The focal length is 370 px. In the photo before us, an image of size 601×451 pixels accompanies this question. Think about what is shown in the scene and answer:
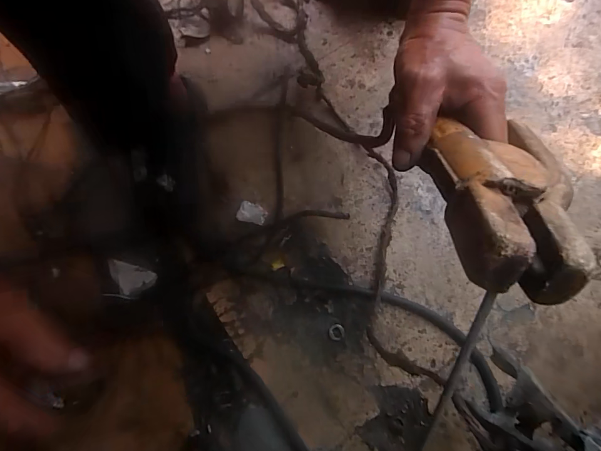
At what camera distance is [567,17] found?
1.999ft

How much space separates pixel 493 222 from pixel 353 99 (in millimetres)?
475

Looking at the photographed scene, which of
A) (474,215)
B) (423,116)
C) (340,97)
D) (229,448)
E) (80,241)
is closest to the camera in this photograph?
(474,215)

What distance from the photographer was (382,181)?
55.8 cm

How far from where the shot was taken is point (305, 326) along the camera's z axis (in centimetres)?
52.6

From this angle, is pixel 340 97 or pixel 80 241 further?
pixel 340 97

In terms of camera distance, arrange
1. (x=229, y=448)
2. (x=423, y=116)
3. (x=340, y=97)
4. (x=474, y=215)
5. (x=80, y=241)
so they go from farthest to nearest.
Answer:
(x=340, y=97) > (x=80, y=241) > (x=229, y=448) > (x=423, y=116) > (x=474, y=215)

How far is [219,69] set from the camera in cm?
60.3

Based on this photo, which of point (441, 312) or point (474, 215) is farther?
point (441, 312)

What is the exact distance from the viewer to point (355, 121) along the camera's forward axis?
0.580 m

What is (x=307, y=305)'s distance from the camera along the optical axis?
1.744 feet

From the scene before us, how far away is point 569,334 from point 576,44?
46.0 centimetres

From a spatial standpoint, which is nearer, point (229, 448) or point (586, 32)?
point (229, 448)

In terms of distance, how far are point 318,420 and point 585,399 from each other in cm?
35.4

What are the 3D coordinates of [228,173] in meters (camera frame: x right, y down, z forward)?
(-0.111, -0.079, 0.562)

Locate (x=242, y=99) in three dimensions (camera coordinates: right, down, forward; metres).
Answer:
(-0.094, -0.204, 0.595)

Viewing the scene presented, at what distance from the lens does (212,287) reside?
21.25 inches

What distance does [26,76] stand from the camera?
1.973 feet

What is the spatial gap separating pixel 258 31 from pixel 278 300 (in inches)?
17.54

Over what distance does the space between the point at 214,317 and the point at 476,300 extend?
0.371 m

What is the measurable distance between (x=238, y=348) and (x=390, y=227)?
28.1 centimetres

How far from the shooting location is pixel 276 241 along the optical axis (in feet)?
1.795

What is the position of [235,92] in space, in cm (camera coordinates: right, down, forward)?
(-10.7, -21.7, 59.7)
